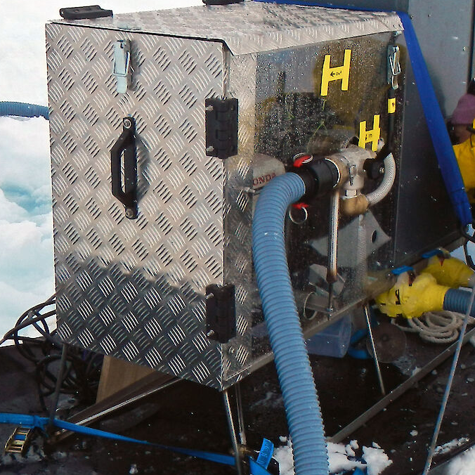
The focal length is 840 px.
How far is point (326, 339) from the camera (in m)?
2.936
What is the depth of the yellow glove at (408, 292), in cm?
279.3
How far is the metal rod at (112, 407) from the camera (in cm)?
254.3
